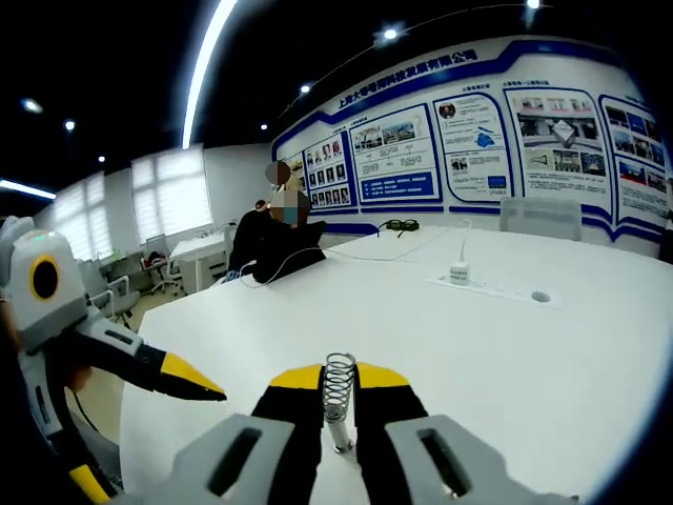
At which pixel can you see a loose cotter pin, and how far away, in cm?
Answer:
I can't tell, because I don't see any loose cotter pin.
Say how far the point at (481, 235) is from the point at (248, 149).
Answer:
476 centimeters.
